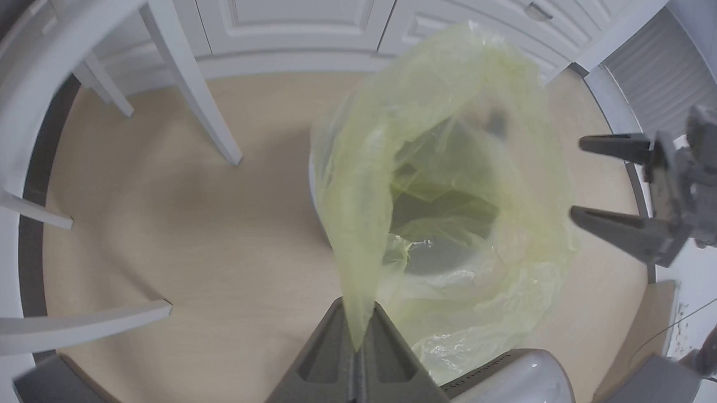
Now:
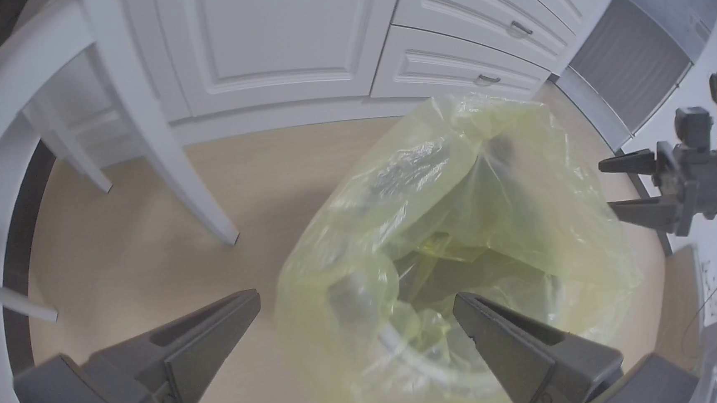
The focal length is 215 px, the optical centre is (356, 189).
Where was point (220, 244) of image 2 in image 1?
[226, 164]
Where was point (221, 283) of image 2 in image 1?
[222, 196]
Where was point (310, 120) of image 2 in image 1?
[319, 67]
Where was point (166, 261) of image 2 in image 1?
[179, 176]
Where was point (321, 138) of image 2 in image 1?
[327, 84]
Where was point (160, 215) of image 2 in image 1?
[177, 137]
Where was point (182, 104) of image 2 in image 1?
[204, 43]
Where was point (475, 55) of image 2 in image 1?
[488, 28]
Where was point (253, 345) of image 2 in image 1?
[240, 249]
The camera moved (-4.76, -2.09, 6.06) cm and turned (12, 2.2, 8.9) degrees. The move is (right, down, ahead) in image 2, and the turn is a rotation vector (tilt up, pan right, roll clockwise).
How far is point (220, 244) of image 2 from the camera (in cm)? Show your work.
In image 1: (226, 164)
Lens distortion: too large to triangulate
Estimated depth ~ 33.9 cm
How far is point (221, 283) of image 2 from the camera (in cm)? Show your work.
In image 1: (222, 196)
Lens distortion: too large to triangulate
Estimated depth ~ 30.5 cm
